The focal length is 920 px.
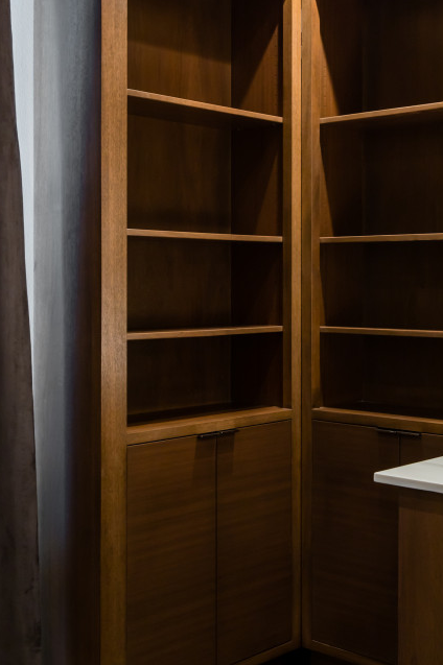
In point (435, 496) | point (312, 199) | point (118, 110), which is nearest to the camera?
point (435, 496)

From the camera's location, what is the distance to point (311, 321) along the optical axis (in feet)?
10.1

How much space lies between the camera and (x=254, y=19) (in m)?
3.15

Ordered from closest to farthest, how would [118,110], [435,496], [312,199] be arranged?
[435,496]
[118,110]
[312,199]

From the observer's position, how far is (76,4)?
2551 mm

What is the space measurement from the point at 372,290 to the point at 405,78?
78cm

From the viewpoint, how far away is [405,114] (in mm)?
2872

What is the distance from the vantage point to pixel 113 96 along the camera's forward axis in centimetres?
253

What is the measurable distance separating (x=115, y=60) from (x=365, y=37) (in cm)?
120

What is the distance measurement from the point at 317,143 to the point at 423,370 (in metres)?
0.87

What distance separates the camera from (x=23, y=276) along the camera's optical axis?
256 centimetres

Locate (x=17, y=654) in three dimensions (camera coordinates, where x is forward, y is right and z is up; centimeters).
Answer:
(261, -56, -88)

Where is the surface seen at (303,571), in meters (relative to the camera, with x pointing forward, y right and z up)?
(3.14, 0.28, -0.80)

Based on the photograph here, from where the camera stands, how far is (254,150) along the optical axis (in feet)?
10.5

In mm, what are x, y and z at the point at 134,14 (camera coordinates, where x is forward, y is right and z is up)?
(2903, -281, 1022)

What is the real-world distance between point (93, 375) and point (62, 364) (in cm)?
15

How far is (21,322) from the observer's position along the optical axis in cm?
256

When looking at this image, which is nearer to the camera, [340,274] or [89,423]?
[89,423]

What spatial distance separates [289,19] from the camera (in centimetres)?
303

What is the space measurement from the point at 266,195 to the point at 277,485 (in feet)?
3.22

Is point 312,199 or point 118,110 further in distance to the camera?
point 312,199

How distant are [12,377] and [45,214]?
0.49 metres

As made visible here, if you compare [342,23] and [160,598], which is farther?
[342,23]
